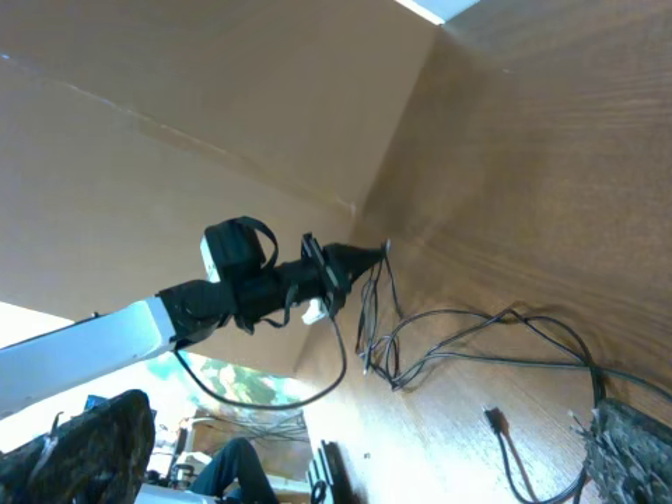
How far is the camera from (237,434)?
2.44 meters

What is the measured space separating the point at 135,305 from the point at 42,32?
57.9 cm

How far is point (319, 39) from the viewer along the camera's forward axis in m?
0.87

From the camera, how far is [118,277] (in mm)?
892

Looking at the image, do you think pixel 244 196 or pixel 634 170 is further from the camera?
pixel 244 196

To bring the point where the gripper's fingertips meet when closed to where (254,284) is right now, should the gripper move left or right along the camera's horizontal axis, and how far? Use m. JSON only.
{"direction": "left", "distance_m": 0.105}

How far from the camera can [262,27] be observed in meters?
0.84

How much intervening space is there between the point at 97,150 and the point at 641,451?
0.93 m

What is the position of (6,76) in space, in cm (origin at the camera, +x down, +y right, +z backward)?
(-28.9, -54.0, -79.1)

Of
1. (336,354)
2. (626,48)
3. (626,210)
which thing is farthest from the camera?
(336,354)

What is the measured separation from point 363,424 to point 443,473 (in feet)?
0.67

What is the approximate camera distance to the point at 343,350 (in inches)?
29.23

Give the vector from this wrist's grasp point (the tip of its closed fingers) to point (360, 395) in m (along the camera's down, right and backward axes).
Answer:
(0.171, 0.028, -0.556)

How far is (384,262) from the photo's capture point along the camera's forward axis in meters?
0.74

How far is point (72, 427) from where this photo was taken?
7.7cm

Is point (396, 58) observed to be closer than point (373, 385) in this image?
No

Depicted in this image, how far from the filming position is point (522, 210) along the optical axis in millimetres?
442

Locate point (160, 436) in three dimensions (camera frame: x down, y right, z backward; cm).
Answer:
(90.5, -85.7, -230.5)

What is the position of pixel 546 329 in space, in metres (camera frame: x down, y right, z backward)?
(0.063, 0.172, -0.356)

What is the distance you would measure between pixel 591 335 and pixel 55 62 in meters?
0.90

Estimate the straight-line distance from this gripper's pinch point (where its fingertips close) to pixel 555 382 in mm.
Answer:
291

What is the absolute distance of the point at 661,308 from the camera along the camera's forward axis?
269 mm

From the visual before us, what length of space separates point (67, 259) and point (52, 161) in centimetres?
17.6

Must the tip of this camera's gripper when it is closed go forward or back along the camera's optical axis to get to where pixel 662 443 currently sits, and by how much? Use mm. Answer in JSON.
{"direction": "back", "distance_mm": 27}

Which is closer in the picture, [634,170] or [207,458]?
[634,170]

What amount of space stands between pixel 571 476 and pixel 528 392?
0.07 metres

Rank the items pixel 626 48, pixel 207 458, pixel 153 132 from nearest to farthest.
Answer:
pixel 626 48 < pixel 153 132 < pixel 207 458
